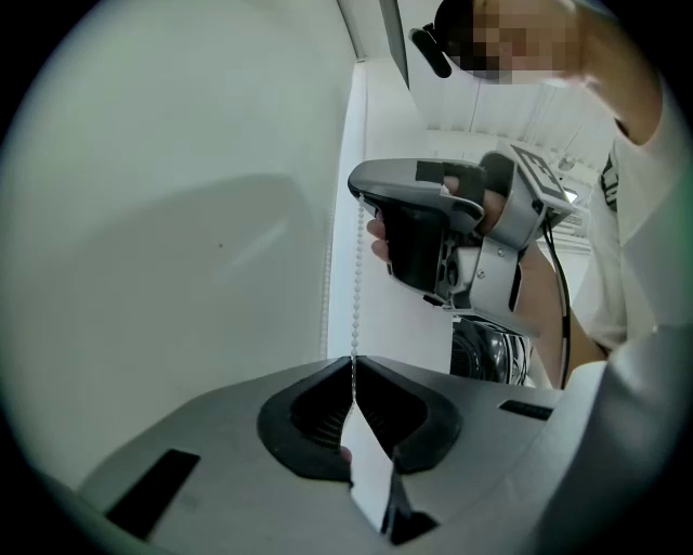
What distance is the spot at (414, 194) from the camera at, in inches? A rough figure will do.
4
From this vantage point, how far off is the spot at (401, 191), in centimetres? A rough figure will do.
10
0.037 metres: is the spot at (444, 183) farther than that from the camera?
Yep
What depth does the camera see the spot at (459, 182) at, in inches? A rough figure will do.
3
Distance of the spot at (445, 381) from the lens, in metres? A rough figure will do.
0.06
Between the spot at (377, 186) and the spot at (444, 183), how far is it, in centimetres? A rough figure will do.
5
